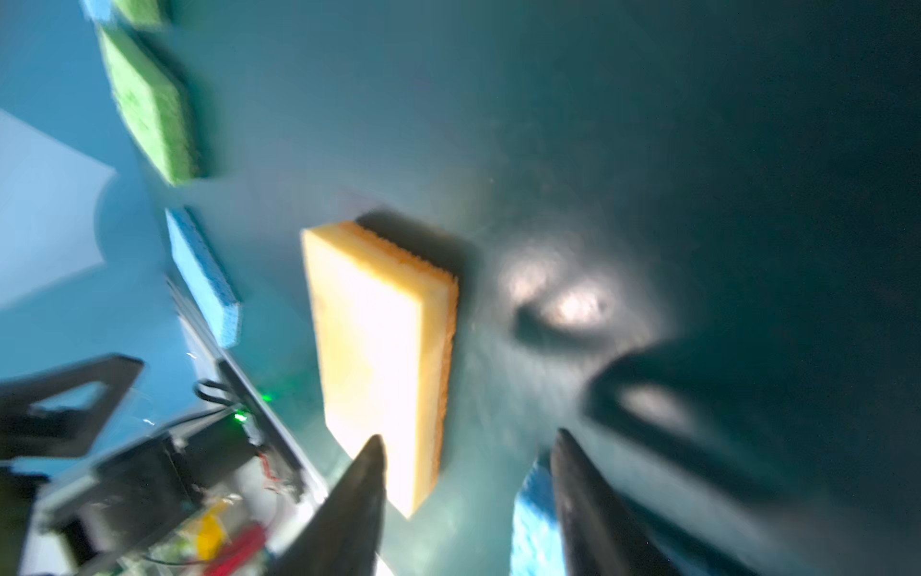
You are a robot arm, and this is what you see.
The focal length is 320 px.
the blue sponge at (218, 305) left/right of gripper = left
TCP centering move for the yellow foam sponge at (382, 298) (m; use signs: + is right and up) = -0.03, 0.03
the yellow foam sponge at (382, 298) depth along approach from fingertips (m) = 0.03
forward gap from the jaw tips along the gripper's pointing direction to the blue sponge at (218, 305) (m) = 0.19
